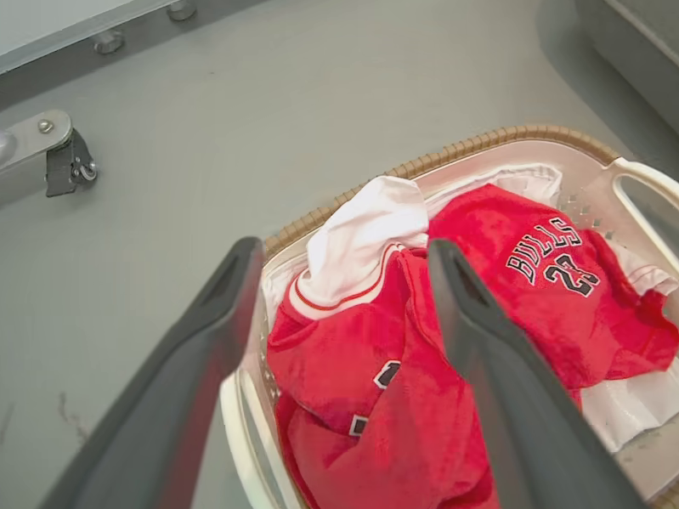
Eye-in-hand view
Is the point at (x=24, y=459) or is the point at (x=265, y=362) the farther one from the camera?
point at (x=24, y=459)
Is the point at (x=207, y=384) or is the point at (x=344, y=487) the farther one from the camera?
point at (x=344, y=487)
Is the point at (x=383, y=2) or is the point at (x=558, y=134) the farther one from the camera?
point at (x=383, y=2)
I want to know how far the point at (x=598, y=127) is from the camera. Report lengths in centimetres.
45.9
